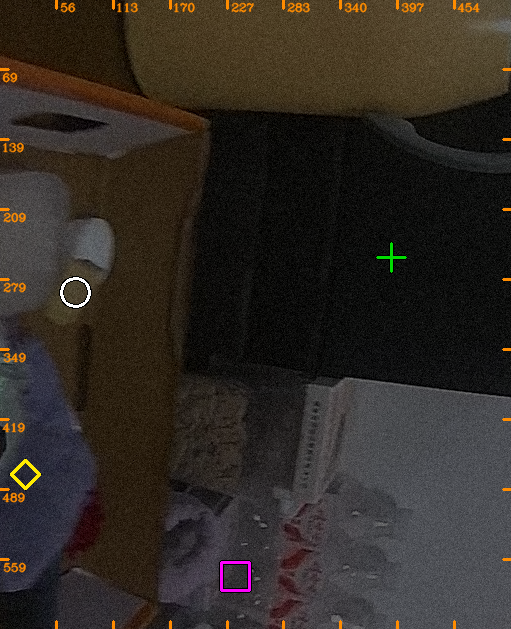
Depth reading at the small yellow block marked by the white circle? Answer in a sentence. The camera sees the small yellow block marked by the white circle at a depth of 337 mm.
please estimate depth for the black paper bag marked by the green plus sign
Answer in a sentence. The black paper bag marked by the green plus sign has a depth from the camera of 574 mm.
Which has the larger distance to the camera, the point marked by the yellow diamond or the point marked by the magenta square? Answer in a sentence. Of the point marked by the yellow diamond and the point marked by the magenta square, the more distant from the viewpoint is the point marked by the magenta square.
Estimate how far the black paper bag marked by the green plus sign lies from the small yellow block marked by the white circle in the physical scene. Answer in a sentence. The direct distance between the small yellow block marked by the white circle and the black paper bag marked by the green plus sign works out to 306 mm.
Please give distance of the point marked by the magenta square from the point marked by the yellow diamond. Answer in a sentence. The straight-line distance between the point marked by the magenta square and the point marked by the yellow diamond is 455 mm.
